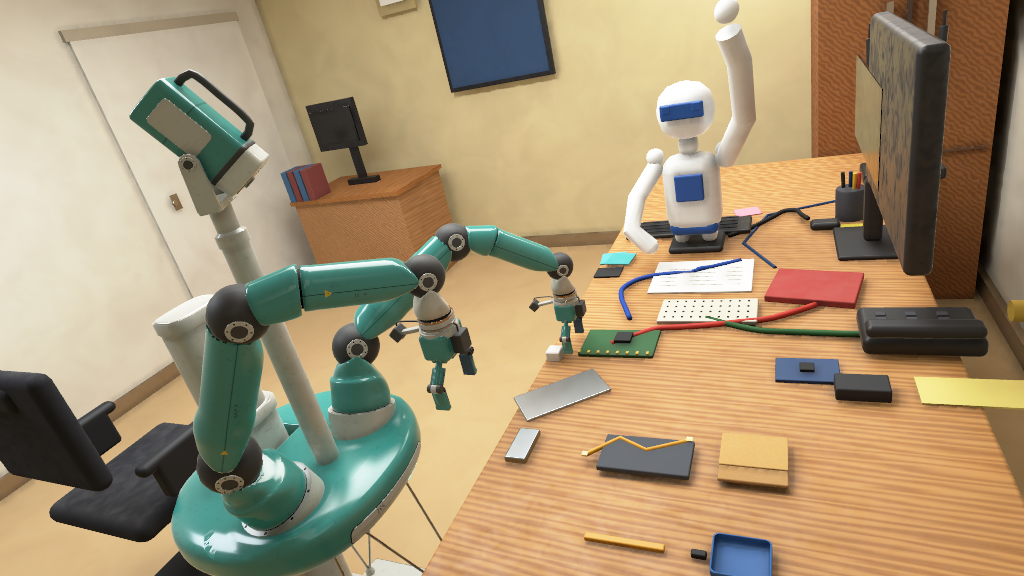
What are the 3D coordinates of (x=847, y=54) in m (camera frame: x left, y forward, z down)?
(-1.409, 2.499, -0.981)

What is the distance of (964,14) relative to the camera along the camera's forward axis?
2.301 meters

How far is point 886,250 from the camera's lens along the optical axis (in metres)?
1.735

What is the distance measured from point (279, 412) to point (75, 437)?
1.828 ft

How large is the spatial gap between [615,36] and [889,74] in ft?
8.573

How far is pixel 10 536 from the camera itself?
2682 mm

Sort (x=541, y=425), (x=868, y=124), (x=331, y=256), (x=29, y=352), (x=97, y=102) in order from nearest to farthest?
(x=541, y=425), (x=868, y=124), (x=29, y=352), (x=97, y=102), (x=331, y=256)

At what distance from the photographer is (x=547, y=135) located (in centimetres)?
412.0

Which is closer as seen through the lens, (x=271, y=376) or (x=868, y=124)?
(x=868, y=124)

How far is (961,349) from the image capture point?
1.260 meters

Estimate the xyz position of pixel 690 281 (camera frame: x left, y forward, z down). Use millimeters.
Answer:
(-551, 1836, -20)

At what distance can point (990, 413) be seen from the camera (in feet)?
6.933

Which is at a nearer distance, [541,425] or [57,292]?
[541,425]

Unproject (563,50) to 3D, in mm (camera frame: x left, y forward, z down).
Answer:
(-331, 3818, -1524)

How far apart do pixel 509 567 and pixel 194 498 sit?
2.372ft

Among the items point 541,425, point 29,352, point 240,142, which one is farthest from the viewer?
point 29,352

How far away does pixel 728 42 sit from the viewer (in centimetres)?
150.7

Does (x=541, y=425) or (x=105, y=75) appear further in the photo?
(x=105, y=75)

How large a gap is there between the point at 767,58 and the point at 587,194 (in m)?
1.390

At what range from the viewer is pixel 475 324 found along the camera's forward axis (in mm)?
3598

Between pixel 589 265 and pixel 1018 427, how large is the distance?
241.6 cm

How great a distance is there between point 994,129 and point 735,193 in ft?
4.065

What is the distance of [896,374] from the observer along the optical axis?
1.269 metres
